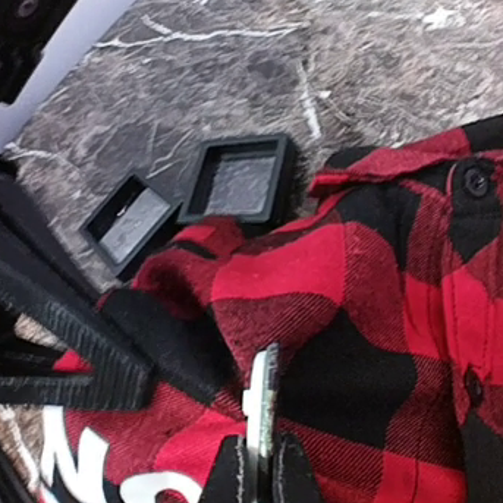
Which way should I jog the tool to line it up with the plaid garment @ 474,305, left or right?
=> right
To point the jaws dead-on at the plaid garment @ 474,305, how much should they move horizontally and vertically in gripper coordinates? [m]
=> 0.078 to the right, 0.021 down
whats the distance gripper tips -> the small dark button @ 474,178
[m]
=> 0.146
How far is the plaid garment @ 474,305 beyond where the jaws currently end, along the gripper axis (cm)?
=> 7.6
